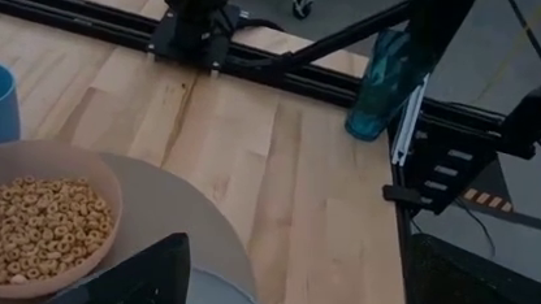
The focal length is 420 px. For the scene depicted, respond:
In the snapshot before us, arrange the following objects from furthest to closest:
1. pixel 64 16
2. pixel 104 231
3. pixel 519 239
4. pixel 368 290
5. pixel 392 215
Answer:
pixel 519 239
pixel 64 16
pixel 392 215
pixel 368 290
pixel 104 231

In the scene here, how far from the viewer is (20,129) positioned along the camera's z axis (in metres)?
0.503

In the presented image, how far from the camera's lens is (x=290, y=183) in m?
0.600

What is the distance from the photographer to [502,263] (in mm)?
1839

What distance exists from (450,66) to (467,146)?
234.1 cm

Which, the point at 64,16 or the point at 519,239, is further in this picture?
the point at 519,239

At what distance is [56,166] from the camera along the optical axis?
0.467 meters

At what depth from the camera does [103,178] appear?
458 millimetres

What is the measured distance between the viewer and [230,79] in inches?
28.82

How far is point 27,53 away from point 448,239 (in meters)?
1.753

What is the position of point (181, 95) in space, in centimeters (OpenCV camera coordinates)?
(-14.1, -8.8, 67.3)

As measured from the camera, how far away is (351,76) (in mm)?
811

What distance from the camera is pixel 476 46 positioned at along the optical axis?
126.65 inches

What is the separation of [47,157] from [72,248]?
0.391 feet

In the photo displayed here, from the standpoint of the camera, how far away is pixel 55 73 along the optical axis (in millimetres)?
636

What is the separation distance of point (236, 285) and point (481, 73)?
2.981 meters

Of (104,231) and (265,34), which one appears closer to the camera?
(104,231)

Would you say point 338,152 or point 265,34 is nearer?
point 338,152

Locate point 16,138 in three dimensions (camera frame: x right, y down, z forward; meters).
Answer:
(-0.303, -0.016, 0.499)

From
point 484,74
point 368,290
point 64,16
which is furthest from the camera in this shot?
point 484,74

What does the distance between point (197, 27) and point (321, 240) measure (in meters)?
0.392

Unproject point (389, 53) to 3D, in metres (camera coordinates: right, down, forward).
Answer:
(0.179, -0.147, 0.645)
